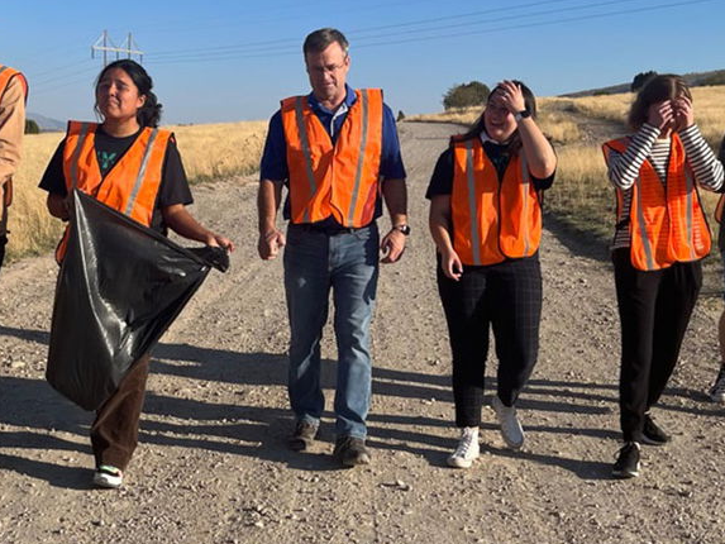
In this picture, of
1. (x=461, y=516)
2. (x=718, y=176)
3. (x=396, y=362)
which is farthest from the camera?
(x=396, y=362)

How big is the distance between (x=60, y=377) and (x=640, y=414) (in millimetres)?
2766

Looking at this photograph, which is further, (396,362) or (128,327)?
(396,362)

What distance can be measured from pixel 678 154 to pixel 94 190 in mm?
2840

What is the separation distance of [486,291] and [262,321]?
10.3 ft

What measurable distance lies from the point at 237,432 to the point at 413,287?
4.06 m

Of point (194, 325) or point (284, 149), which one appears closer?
point (284, 149)

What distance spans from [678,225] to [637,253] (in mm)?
254

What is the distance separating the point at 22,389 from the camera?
5244 millimetres

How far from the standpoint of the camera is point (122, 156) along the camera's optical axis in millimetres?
3903

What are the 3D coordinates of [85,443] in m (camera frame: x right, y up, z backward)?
(-1.47, -0.90, -4.43)

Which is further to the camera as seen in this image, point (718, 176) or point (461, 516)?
point (718, 176)

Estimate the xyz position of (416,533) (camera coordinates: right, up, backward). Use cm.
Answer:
(22, -106, -353)

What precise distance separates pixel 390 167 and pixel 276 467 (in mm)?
1598

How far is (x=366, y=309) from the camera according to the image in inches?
171

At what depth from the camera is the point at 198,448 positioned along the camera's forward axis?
4.41 meters

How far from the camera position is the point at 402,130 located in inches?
1818

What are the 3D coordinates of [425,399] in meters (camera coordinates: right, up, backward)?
(0.38, -0.78, -5.31)

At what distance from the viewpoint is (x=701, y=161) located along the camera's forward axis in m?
4.25

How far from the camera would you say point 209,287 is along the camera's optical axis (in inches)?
322

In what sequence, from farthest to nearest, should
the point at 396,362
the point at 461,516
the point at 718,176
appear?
the point at 396,362, the point at 718,176, the point at 461,516

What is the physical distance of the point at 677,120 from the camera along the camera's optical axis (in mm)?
4041

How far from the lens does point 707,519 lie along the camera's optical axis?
372 cm
